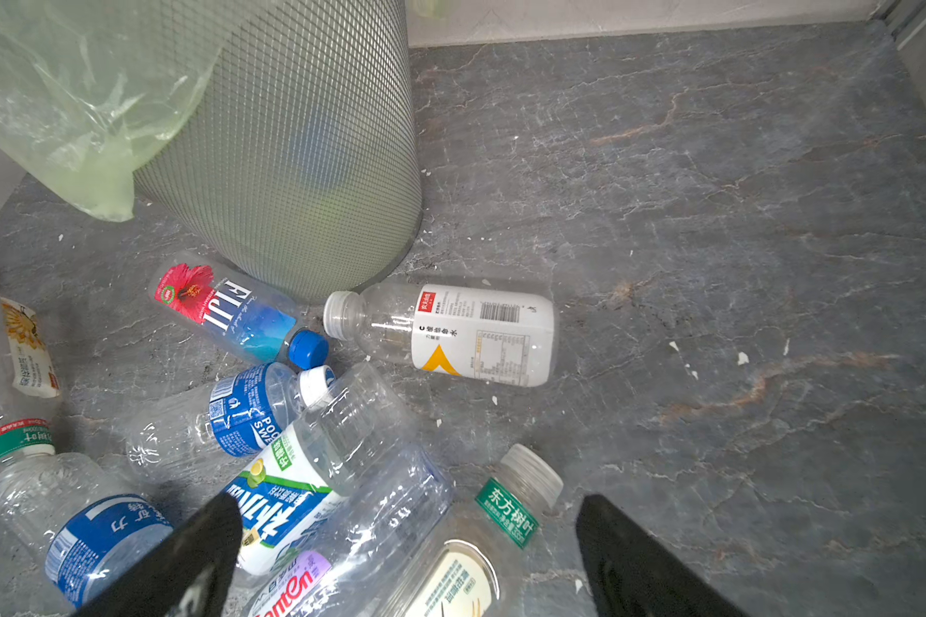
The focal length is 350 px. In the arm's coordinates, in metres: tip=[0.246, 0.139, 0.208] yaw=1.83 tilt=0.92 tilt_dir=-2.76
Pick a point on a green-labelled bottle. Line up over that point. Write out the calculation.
Green-labelled bottle: at (505, 518)
Where the gripper would land: (457, 496)
Offset right in the picture ≈ 0.033 m
Offset up in the picture ≈ -0.012 m
Picture right, in the arm's axes = (cos(yaw), sin(yaw)) = (cos(1.83), sin(1.83)) = (-0.256, 0.967)
Picture up, in the arm's axes = (-sin(yaw), cos(yaw)) = (-0.967, -0.256)
Move = offset right · picture right + offset up · picture up = 0.033 · (-0.256, 0.967) + (-0.012) · (-0.967, -0.256) = (0.003, 0.035) m
Goal = tip + move = (0.246, 0.139) + (0.003, 0.035) = (0.249, 0.174) m
Distance to move = √(0.003² + 0.035²) = 0.035 m
Lined up before the move (within 0.02 m)? 0.035 ≥ 0.02, so no
